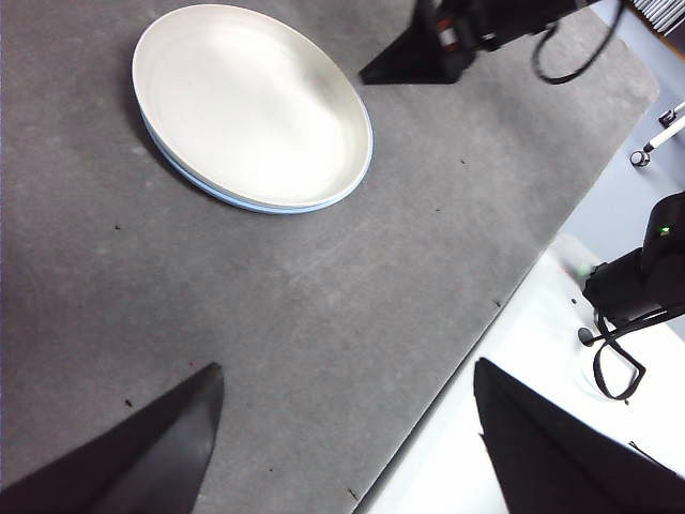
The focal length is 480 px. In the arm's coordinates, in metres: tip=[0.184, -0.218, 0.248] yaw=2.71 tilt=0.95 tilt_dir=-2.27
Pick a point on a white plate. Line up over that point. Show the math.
White plate: at (248, 106)
Spot straight below the gripper: (225, 483)
Gap right in the image ~ -0.022 m (measured in the arm's xy plane; from this camera angle, the point appears right of the landing spot)
Gap up in the image ~ 0.305 m
Image right, in the arm's axes = (cos(yaw), sin(yaw)) = (cos(2.71), sin(2.71)) = (-0.908, 0.418)
Image up, in the arm's axes = (-sin(yaw), cos(yaw)) = (-0.418, -0.908)
Move = gap right * image right + gap up * image up = -0.022 * (-0.908, 0.418) + 0.305 * (-0.418, -0.908) = (-0.108, -0.286) m
Goal = tip + move = (0.184, -0.218) + (-0.108, -0.286) = (0.076, -0.504) m
Distance to move = sqrt((-0.108)**2 + (-0.286)**2) = 0.306 m
Lined up to begin with (within 0.02 m)? 0.306 >= 0.02, so no
